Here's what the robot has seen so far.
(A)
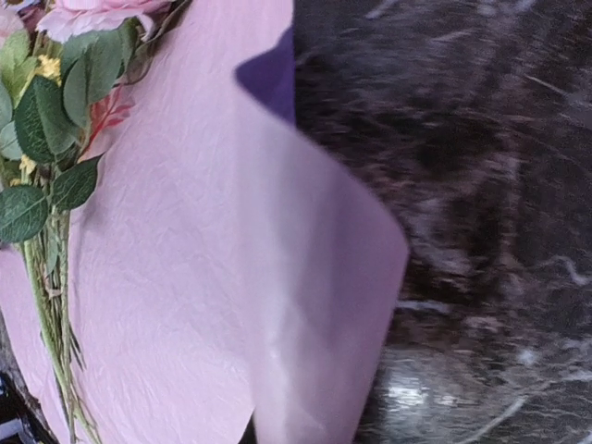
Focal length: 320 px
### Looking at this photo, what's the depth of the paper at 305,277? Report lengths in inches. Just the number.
4.6

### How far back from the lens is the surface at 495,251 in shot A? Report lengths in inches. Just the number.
3.8

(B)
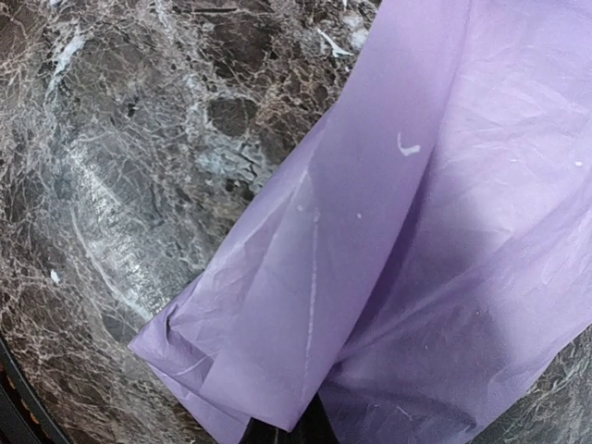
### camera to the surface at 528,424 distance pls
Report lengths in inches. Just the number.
4.8

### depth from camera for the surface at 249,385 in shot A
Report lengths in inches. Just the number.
5.6

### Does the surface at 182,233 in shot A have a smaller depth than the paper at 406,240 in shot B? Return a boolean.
false

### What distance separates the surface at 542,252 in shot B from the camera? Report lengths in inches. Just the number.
4.4

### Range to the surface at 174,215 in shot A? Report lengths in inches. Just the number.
6.1

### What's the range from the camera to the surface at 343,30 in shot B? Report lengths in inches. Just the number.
4.5

